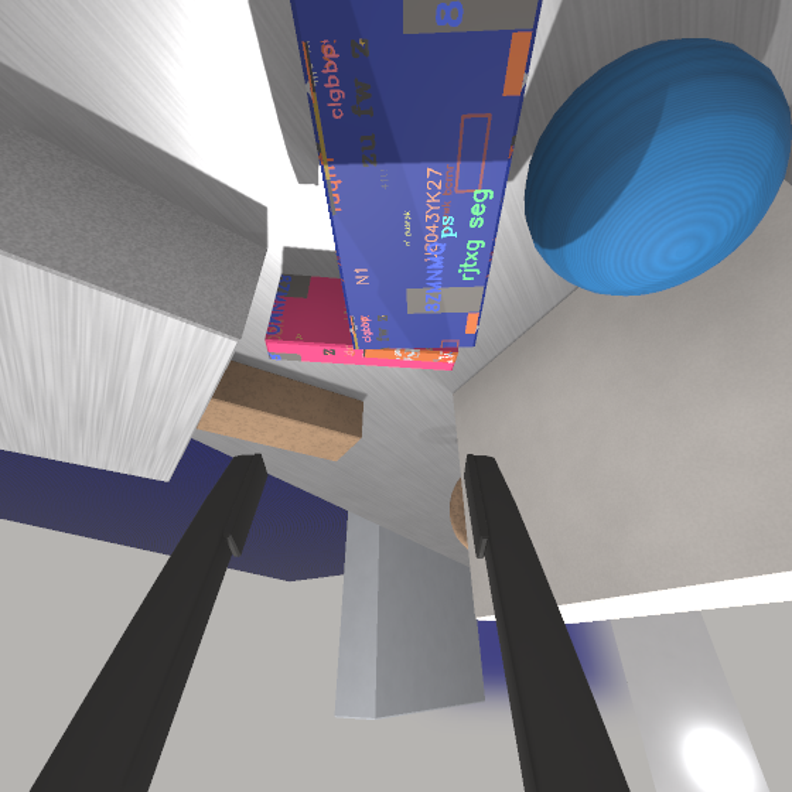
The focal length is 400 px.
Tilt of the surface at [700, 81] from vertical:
26 deg
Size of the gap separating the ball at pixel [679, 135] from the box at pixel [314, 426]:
5.4 in
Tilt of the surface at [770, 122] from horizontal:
50 deg
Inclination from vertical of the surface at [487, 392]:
0 deg
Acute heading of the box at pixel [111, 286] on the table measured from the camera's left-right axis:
56 deg
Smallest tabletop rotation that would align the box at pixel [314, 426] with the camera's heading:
60 deg
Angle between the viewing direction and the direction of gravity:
56 deg
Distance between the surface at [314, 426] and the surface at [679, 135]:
7.1 in
